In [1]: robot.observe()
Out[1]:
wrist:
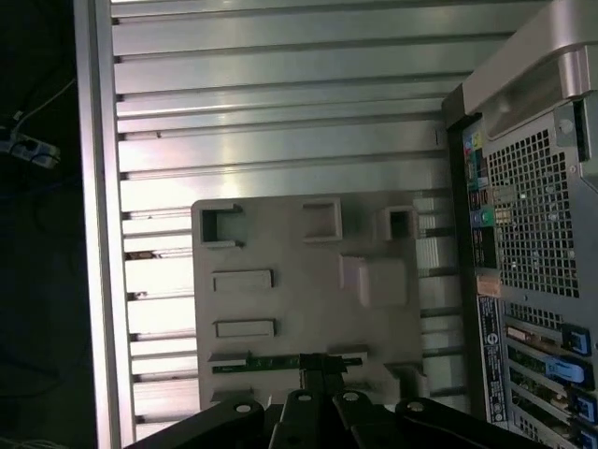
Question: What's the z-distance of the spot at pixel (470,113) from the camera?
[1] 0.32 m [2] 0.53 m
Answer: [1] 0.32 m

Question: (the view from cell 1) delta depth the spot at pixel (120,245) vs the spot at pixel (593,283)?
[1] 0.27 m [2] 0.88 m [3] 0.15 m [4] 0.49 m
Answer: [3] 0.15 m

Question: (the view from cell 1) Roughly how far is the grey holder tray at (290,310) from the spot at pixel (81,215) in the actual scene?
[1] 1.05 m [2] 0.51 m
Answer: [1] 1.05 m

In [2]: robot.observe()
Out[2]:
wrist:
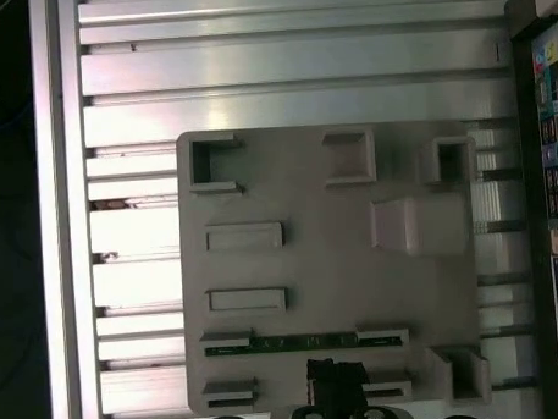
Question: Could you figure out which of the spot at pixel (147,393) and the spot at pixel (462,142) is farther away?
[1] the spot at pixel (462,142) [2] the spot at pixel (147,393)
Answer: [2] the spot at pixel (147,393)

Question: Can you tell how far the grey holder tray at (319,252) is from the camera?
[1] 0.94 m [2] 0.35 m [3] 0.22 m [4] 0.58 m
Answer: [2] 0.35 m

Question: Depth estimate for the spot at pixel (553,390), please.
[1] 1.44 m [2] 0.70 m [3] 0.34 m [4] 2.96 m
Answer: [3] 0.34 m

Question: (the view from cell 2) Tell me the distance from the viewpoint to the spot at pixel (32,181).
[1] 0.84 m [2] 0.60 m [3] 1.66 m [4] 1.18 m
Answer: [4] 1.18 m

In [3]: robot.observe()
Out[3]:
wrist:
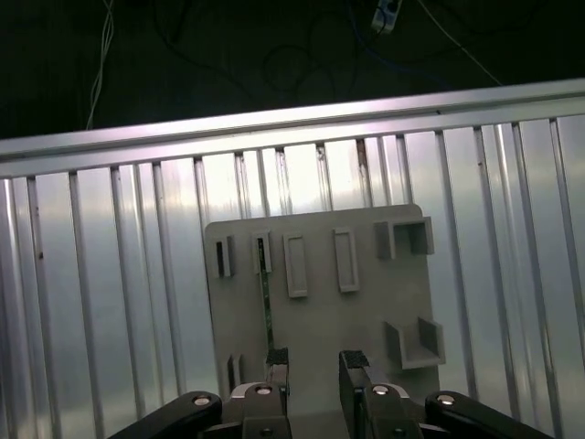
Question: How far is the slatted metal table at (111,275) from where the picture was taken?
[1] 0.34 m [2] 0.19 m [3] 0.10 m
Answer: [1] 0.34 m

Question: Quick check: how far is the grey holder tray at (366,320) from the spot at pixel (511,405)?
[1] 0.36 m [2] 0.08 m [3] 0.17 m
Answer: [3] 0.17 m

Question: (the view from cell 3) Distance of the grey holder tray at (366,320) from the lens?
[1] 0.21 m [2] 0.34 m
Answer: [2] 0.34 m

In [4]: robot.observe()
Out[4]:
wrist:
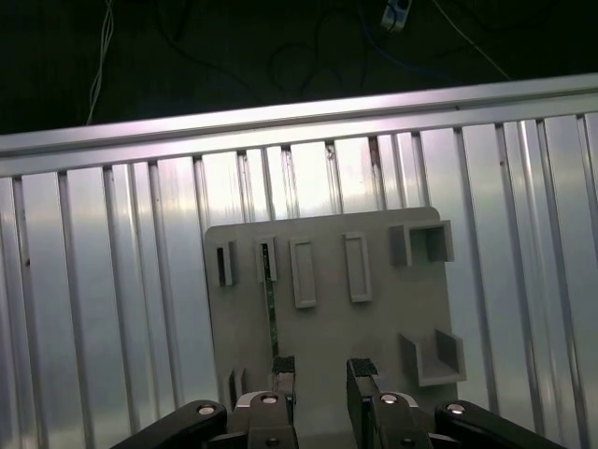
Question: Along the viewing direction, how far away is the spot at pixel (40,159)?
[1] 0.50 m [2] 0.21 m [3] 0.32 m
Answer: [3] 0.32 m

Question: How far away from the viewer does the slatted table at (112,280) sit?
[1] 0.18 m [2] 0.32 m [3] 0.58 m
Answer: [2] 0.32 m

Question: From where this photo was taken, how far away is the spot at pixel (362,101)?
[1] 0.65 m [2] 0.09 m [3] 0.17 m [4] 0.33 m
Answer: [4] 0.33 m

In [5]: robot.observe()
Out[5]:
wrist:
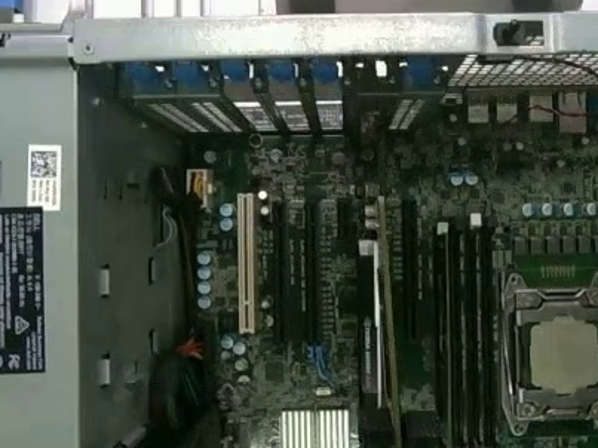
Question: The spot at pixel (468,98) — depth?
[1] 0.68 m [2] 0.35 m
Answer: [2] 0.35 m

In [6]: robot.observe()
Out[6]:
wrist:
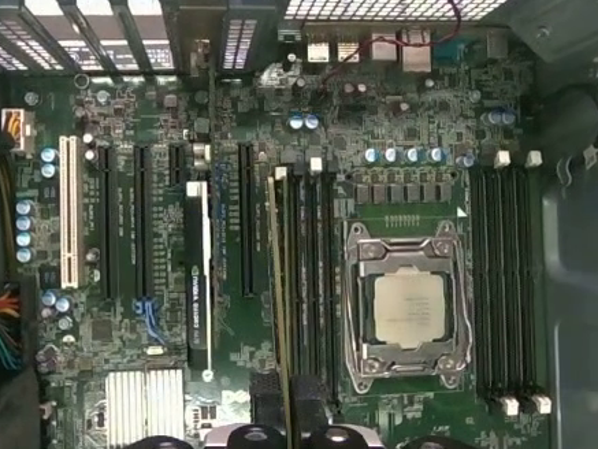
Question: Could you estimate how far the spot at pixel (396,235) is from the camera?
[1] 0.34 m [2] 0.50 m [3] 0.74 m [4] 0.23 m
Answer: [1] 0.34 m

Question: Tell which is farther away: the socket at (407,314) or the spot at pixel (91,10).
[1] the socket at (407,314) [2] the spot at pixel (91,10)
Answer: [1] the socket at (407,314)

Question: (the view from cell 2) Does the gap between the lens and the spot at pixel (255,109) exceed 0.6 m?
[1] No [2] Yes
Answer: [1] No

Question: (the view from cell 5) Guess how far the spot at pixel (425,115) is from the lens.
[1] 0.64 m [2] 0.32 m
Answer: [2] 0.32 m

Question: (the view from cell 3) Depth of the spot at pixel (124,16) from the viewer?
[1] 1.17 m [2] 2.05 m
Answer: [1] 1.17 m

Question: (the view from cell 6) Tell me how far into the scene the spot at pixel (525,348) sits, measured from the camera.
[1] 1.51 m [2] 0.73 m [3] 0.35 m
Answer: [3] 0.35 m

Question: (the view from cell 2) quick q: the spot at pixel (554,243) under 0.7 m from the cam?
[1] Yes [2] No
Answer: [1] Yes

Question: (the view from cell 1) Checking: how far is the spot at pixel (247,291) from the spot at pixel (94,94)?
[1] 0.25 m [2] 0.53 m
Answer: [1] 0.25 m

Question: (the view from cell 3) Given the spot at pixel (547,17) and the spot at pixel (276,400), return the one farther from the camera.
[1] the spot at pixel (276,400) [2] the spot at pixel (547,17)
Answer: [2] the spot at pixel (547,17)

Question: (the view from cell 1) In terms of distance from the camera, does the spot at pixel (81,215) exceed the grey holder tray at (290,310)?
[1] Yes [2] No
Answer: [1] Yes

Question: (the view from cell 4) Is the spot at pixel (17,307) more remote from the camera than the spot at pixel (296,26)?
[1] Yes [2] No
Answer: [2] No

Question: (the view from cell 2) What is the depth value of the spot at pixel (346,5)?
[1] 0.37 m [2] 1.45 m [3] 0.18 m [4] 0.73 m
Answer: [1] 0.37 m

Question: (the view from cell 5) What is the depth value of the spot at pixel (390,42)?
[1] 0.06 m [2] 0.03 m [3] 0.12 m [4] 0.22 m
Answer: [4] 0.22 m

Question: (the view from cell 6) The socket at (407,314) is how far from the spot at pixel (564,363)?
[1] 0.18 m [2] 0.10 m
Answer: [2] 0.10 m

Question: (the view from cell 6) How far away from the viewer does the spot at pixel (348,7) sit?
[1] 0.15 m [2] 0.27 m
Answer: [2] 0.27 m

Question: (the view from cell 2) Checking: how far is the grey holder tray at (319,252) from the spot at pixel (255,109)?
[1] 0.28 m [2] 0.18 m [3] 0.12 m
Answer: [3] 0.12 m

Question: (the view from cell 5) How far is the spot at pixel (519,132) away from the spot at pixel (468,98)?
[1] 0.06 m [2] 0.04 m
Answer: [2] 0.04 m

